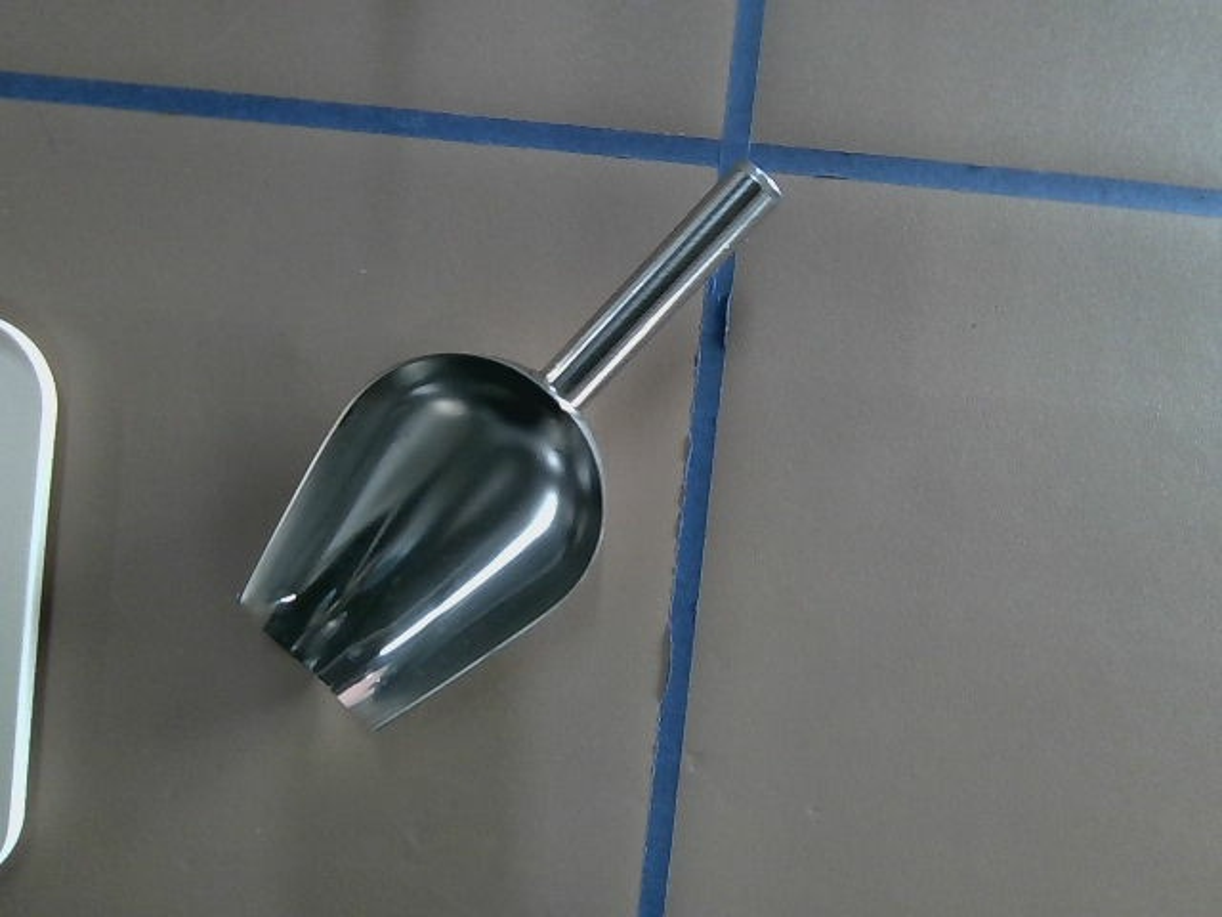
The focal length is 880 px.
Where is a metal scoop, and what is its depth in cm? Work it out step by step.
Location: (443, 520)
Edge pixels: (298, 658), (772, 184)
Size in the image = sqrt((772 - 298)^2 + (658 - 184)^2) = 670 px
Real size: about 23.4 cm
Depth = focal length * real size / size in the image = 880 * 23.4 / 670 = 30.7 cm
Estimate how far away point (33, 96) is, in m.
0.332
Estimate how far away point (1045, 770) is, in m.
0.337
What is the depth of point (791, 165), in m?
0.328
